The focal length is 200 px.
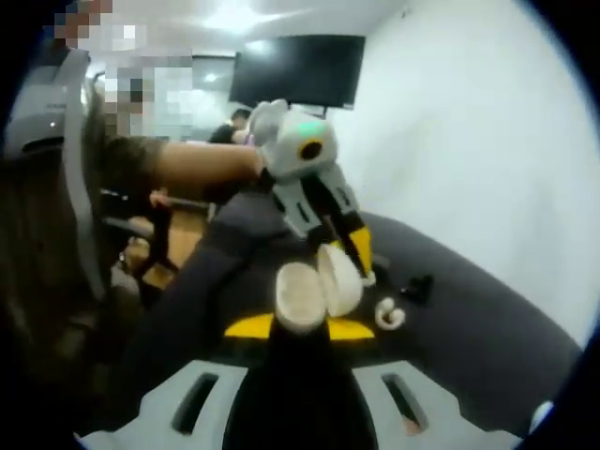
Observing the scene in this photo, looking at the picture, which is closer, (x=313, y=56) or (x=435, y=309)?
(x=435, y=309)

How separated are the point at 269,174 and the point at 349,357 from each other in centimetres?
20.2

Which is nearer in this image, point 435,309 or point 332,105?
point 435,309

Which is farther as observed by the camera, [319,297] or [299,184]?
[299,184]

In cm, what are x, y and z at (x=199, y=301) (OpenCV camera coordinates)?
(-7.4, 5.5, 12.5)

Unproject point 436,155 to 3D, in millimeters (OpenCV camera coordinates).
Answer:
(554, -289, 634)

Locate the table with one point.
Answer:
[469, 328]

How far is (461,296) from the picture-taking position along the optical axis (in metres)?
0.21

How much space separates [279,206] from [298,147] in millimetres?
69

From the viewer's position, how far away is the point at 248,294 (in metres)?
0.15

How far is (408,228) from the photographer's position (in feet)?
2.33

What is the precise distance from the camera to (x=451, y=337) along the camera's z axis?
0.412 ft

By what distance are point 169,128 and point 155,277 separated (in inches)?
87.21

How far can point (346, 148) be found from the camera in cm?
155.8

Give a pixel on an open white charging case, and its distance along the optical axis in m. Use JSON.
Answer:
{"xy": [314, 281], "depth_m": 0.126}

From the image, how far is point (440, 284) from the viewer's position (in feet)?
0.80

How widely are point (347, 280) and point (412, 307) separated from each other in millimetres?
132

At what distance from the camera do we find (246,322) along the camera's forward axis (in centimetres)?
9.3

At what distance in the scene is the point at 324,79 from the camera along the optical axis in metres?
0.61

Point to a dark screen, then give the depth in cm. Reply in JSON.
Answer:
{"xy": [295, 70], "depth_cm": 63.9}
